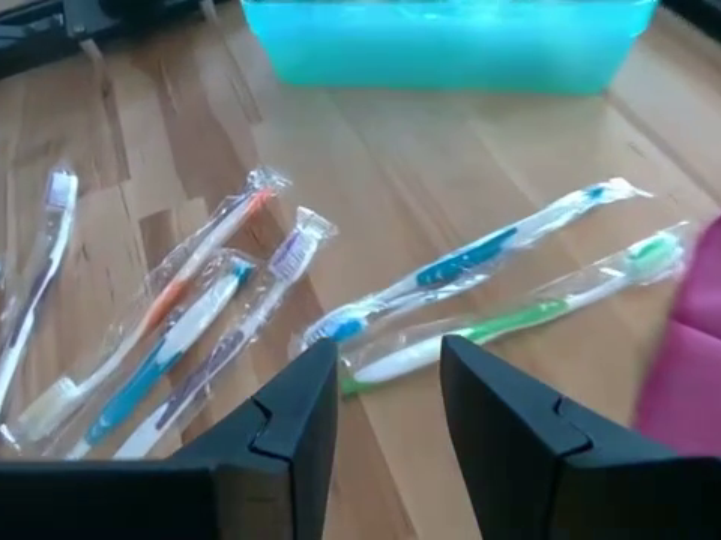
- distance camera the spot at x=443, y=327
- 0.250 m
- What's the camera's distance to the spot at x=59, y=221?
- 0.312 m
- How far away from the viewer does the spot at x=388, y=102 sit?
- 0.342 m
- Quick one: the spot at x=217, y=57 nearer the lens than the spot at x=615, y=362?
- no
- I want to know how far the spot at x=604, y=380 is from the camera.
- 0.228 m
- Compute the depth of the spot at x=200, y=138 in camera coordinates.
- 0.345 m
